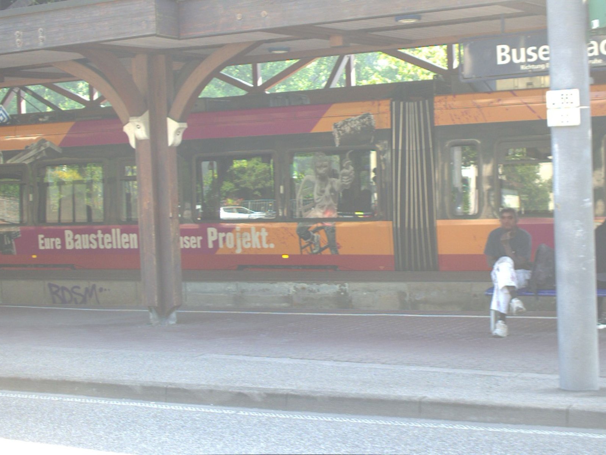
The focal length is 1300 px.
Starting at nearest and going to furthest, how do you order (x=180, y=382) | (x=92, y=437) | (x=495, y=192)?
1. (x=92, y=437)
2. (x=180, y=382)
3. (x=495, y=192)

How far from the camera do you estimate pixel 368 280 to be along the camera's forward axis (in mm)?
20541

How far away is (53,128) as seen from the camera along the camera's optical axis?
26088 mm

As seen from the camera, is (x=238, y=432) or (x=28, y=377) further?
(x=28, y=377)

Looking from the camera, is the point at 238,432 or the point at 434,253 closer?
the point at 238,432

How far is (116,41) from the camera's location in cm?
1275

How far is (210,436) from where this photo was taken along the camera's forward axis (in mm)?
8514

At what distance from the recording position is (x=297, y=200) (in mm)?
23065

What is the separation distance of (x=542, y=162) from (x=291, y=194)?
4.46 meters

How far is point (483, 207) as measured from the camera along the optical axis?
2368 centimetres

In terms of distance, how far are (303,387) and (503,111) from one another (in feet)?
39.3

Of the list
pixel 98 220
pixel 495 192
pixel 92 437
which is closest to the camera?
pixel 92 437

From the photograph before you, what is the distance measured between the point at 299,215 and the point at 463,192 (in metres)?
3.13

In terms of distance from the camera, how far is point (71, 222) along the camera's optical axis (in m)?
25.8

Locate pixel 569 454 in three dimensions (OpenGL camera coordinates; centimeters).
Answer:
(160, -135, -780)

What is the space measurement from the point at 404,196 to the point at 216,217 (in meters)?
4.33

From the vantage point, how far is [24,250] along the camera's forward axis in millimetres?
26501

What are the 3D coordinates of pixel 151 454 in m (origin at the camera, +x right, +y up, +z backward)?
(-0.94, -1.39, -8.02)

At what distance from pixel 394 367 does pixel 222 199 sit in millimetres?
13295

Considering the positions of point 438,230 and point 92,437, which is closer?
point 92,437

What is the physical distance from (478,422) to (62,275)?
16606 mm

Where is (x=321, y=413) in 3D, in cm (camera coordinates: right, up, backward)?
(13, -129, -908)

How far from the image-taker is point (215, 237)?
79.0 feet
